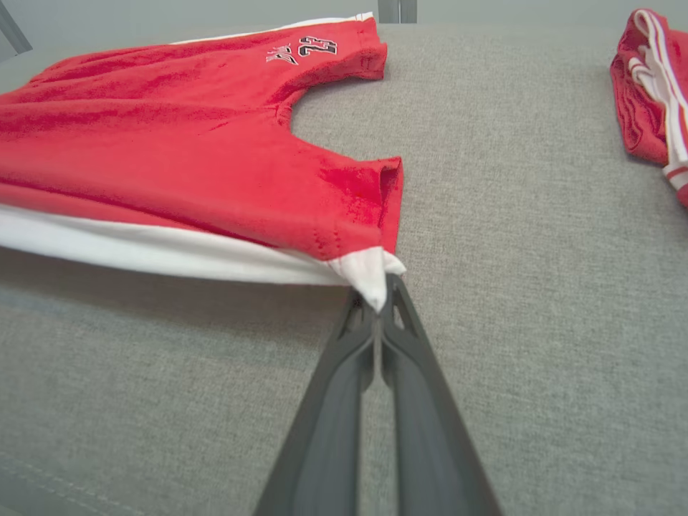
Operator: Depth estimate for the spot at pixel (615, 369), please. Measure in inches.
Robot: approximately 4.9 in
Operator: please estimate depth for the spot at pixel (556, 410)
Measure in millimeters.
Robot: approximately 121 mm
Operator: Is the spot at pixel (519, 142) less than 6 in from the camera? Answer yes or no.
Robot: no
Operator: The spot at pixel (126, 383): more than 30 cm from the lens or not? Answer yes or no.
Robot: no
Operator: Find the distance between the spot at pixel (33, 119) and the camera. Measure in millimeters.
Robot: approximately 221 mm
